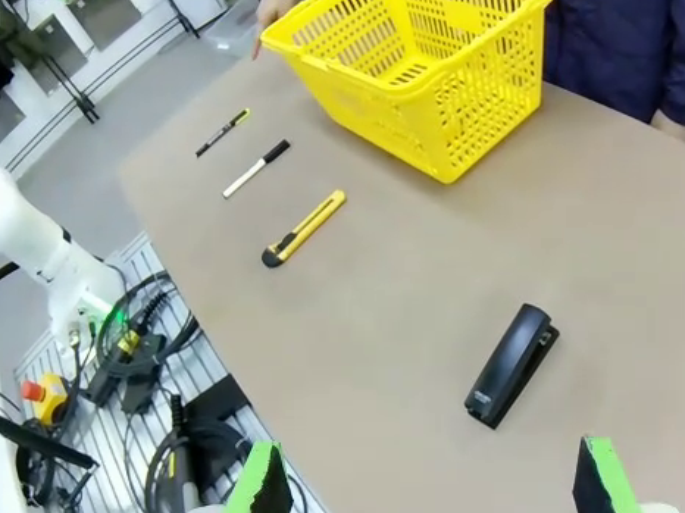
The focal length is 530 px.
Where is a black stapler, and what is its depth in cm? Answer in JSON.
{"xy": [529, 337], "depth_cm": 48.1}
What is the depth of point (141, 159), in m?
0.987
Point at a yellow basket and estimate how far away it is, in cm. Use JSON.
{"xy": [418, 50], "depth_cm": 84.1}
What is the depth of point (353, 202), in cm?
72.0
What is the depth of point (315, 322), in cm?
62.7
